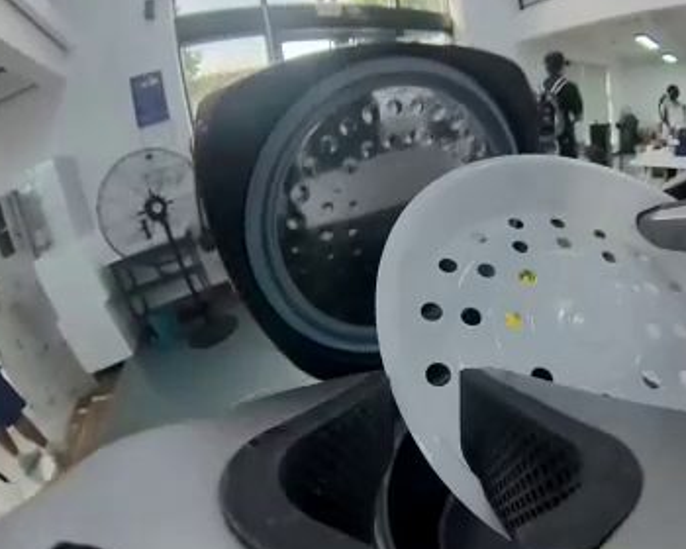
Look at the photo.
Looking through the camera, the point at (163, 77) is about 2.26 meters away.
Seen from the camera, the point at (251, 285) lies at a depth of 0.19 meters.
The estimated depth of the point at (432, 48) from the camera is 0.15 meters.
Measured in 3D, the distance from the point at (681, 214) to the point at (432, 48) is 0.19 meters.
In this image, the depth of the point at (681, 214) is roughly 0.09 meters.
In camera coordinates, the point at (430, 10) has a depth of 3.06 meters.
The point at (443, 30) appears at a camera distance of 3.23 meters.
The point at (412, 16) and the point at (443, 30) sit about 0.58 meters from each other.
